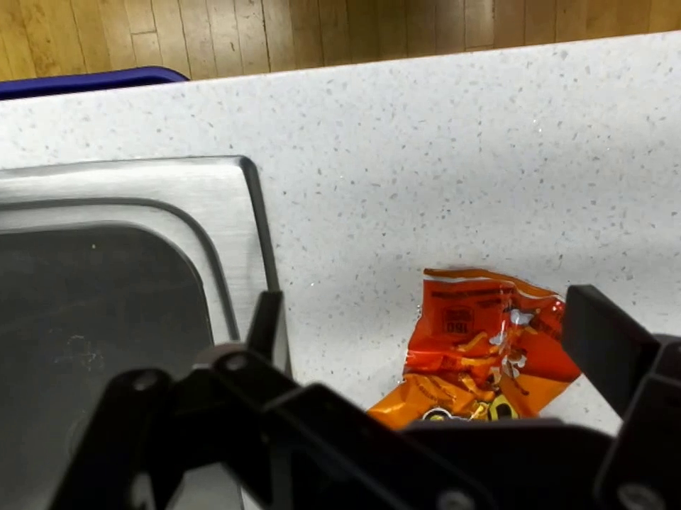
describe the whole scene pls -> A shiny orange-red packet lies on a white speckled countertop, near the black gripper at the bottom of the view. A metal sink is set into the counter on the left. Wooden flooring and part of a dark blue object show beyond the counter's edge at the top.
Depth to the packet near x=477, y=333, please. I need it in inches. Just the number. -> 11.6
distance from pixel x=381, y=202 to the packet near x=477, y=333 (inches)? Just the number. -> 3.6
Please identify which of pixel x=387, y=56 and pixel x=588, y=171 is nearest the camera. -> pixel x=588, y=171
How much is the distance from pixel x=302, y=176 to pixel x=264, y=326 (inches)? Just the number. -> 6.9
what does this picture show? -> A black gripper over a white speckled counter with a crinkled orange-red packet on it and a metal sink to the left.
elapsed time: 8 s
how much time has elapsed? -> 8 s have elapsed.
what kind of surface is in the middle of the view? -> White speckled countertop
